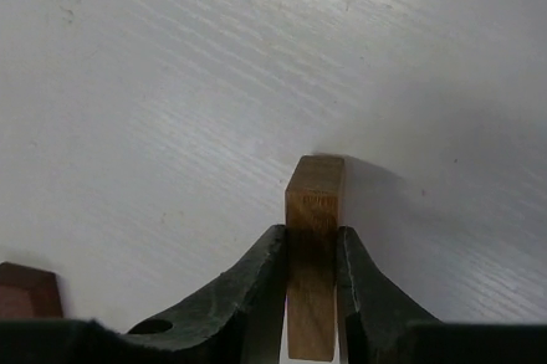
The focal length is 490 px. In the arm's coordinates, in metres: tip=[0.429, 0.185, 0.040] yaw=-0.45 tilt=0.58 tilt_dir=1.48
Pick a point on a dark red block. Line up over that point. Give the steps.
Dark red block: at (16, 291)
Where the gripper would land: (311, 237)
Offset right in the picture ≈ -0.138 m
Offset up in the picture ≈ -0.050 m
Picture right, in the arm's axes = (cos(yaw), sin(yaw)) = (cos(-0.45), sin(-0.45)) = (0.900, -0.435)
Picture up, in the arm's axes = (-sin(yaw), cos(yaw)) = (0.435, 0.900)
Move = offset right × picture right + offset up × picture up = -0.138 × (0.900, -0.435) + (-0.050) × (0.435, 0.900) = (-0.146, 0.015) m
Goal = tip + move = (0.429, 0.185) + (-0.146, 0.015) = (0.283, 0.200) m
Distance to move = √((-0.146)² + 0.015²) = 0.147 m
Lined up before the move (within 0.02 m)? 0.147 ≥ 0.02, so no
